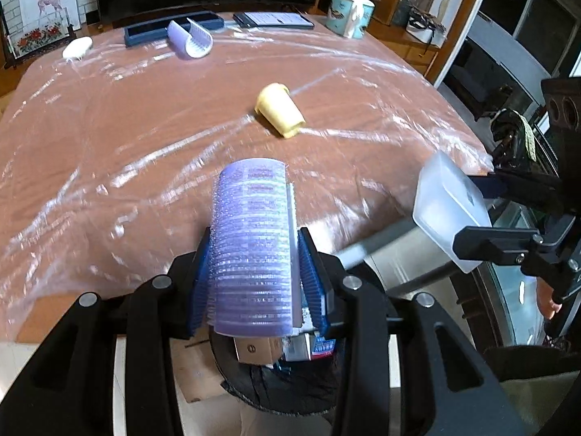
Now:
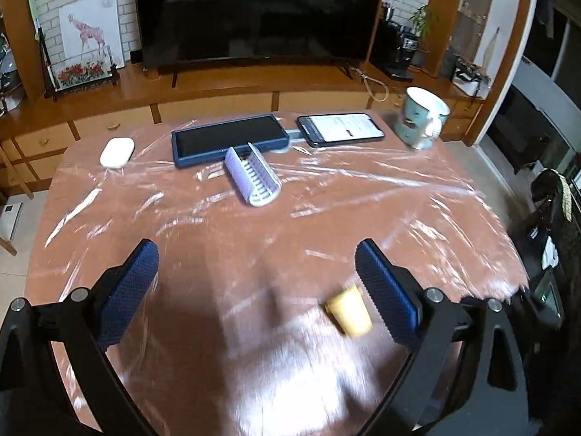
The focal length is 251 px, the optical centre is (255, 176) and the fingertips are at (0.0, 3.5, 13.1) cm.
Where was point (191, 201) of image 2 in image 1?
[137, 63]
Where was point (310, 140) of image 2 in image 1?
[244, 24]
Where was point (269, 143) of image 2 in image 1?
[206, 23]
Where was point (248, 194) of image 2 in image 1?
[184, 45]
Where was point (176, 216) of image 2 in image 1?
[124, 72]
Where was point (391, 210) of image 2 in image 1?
[319, 64]
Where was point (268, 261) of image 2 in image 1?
[200, 87]
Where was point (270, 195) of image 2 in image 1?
[204, 49]
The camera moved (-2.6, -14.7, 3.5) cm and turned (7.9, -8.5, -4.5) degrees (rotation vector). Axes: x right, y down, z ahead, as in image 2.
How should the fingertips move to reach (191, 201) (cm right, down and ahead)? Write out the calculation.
Match in image 1: (137, 63)
Lens distortion: too large to triangulate
Depth ≈ 28.1 cm
Right of the camera ≈ -7.4 cm
Down from the camera ≈ 2.8 cm
Offset = (right, down, depth) − fingertips = (-7.4, 2.8, 28.1) − (0.0, 3.5, 13.1) = (-7.4, -0.7, 15.0) cm
If I closed now, would that point be between the fingertips? no
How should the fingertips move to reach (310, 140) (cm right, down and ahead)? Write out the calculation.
Match in image 1: (244, 24)
Lens distortion: too large to triangulate
Depth ≈ 35.4 cm
Right of the camera ≈ 8.0 cm
Down from the camera ≈ -5.3 cm
Offset = (right, down, depth) − fingertips = (8.0, -5.3, 35.4) − (0.0, 3.5, 13.1) = (8.0, -8.8, 22.3) cm
If I closed now, would that point be between the fingertips? no
